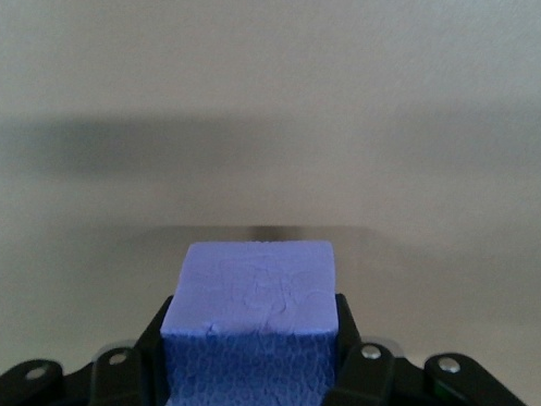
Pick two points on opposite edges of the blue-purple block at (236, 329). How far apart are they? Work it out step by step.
True size ≈ 5.3 cm
Endpoints: (161, 329), (336, 329)
Size in the image = 336 − 161 = 175 px
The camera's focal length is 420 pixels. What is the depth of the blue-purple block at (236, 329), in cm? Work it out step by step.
Depth = focal length × true size ÷ size in the image = 420 × 5.3 ÷ 175 = 12.7 cm
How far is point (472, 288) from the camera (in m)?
0.21
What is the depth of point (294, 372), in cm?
12.4
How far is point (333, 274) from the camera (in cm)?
15.0
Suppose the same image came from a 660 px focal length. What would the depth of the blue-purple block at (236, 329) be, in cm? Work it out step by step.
Depth = focal length × true size ÷ size in the image = 660 × 5.3 ÷ 175 = 20.0 cm
